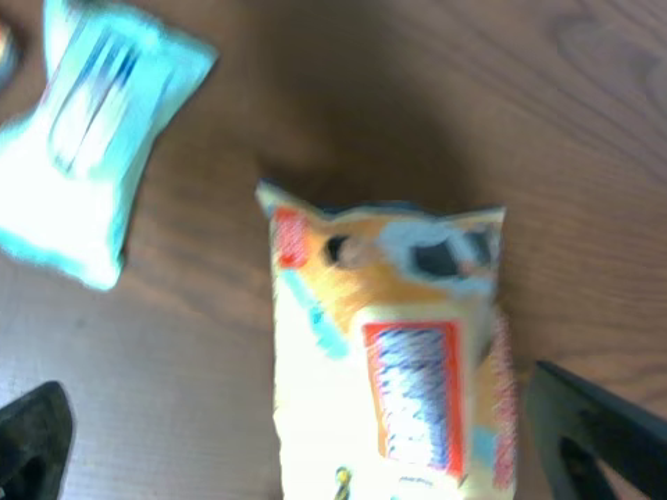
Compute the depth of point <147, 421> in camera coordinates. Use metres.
Roughly 0.220 metres.
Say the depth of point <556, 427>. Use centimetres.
Roughly 8.8 centimetres.
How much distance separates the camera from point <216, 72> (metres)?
Roughly 0.236 metres.
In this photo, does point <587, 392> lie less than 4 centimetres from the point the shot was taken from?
No.
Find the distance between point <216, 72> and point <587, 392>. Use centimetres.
Roughly 22.2 centimetres.
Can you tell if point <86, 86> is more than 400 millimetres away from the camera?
No.
